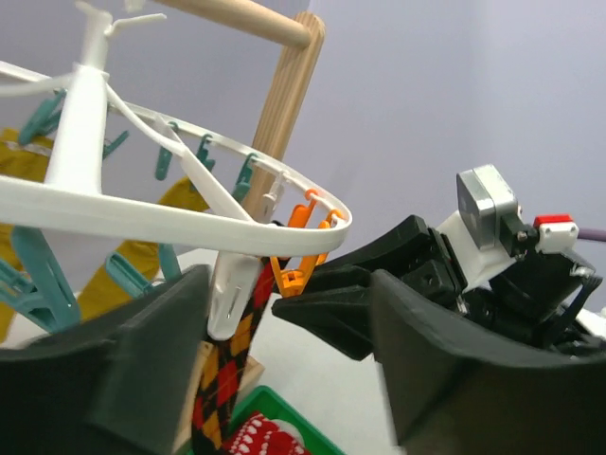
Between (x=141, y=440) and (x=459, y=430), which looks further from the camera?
(x=141, y=440)

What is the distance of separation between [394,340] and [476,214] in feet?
0.506

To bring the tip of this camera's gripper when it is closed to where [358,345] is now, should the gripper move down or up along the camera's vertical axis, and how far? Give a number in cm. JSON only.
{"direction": "down", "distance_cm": 6.9}

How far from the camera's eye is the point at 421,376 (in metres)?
0.080

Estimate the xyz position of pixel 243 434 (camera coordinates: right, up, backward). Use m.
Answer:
(-0.085, -0.302, -0.550)

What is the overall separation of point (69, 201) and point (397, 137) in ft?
2.457

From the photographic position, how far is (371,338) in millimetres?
275

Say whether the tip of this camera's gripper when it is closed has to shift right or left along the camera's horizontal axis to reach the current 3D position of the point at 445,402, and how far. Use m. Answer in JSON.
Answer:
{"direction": "right", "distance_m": 0.031}

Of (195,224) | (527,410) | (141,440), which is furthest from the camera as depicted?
(195,224)

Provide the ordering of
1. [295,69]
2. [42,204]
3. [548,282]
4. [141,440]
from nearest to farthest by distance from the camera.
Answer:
[141,440]
[42,204]
[548,282]
[295,69]

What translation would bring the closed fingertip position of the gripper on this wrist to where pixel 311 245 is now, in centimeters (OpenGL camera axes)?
(1.1, 0.9, -7.7)

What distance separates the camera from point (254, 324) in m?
0.290

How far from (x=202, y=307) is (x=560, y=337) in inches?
12.33

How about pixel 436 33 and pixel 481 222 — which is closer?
pixel 481 222

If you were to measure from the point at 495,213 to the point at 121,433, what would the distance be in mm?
217

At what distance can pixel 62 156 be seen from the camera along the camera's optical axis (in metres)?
0.171

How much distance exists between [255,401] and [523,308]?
1.486 feet

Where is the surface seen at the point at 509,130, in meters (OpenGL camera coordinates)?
(0.394, 0.191, -0.696)

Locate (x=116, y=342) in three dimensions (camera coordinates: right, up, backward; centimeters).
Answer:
(-3.8, -2.3, -7.6)

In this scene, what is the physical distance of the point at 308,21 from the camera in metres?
0.441

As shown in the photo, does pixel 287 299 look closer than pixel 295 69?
Yes

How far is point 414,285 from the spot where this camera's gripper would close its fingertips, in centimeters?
12.4

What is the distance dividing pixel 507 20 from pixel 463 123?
0.613 ft

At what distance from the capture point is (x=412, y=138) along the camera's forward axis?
78.6cm

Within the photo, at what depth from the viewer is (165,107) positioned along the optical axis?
2.186 feet

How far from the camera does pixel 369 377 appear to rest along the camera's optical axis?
80.9cm

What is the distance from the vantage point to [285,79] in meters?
0.474
